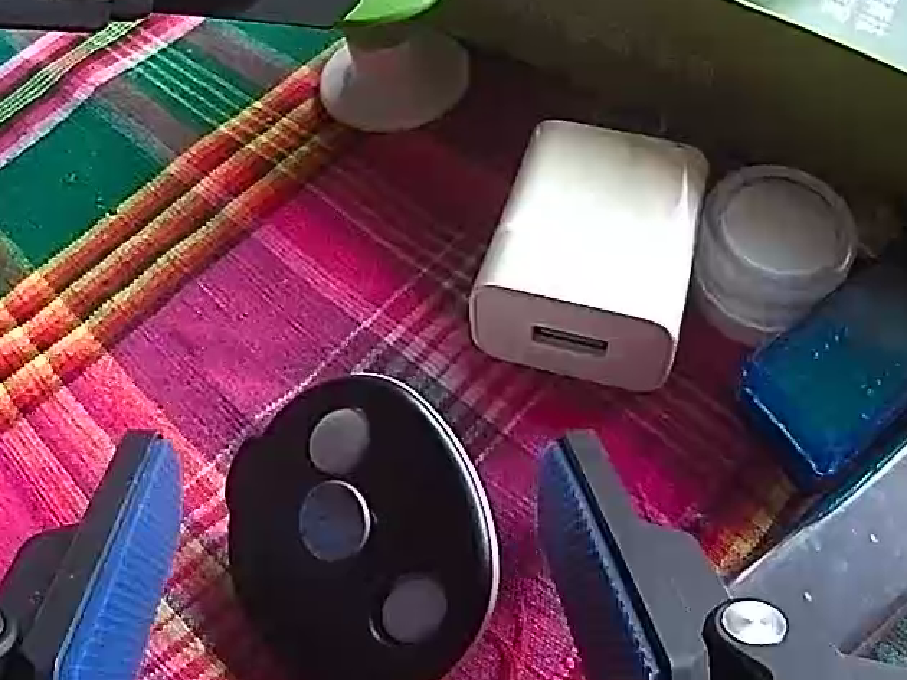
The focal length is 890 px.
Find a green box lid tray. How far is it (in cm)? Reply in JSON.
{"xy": [791, 72], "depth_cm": 14.1}
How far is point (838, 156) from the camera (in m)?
0.14
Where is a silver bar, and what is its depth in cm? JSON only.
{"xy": [906, 512], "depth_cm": 10.5}
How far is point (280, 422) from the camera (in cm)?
13.0
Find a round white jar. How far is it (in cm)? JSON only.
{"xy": [776, 245], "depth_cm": 13.2}
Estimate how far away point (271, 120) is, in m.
0.20
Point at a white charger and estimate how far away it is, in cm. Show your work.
Position in the image: (589, 252)
Opposite edges: (492, 233), (688, 274)
Apparent size = √((688 − 492)² + (274 − 233)²) = 200 px
Physical size ≈ 3.2 cm
Depth = focal length × physical size ÷ apparent size = 890 × 3.2 ÷ 200 = 14.2 cm
